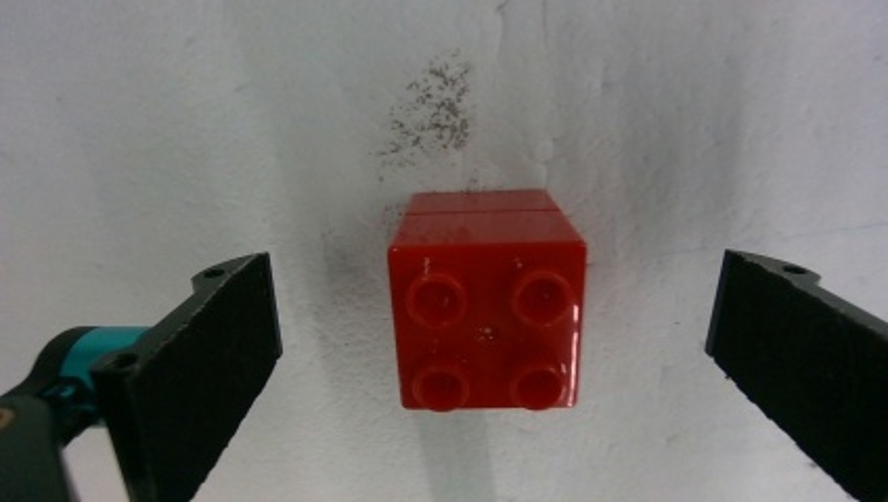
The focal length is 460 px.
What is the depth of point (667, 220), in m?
0.109
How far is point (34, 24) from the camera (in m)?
0.099
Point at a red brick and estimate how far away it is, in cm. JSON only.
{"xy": [486, 302], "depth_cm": 7.1}
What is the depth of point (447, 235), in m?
0.074
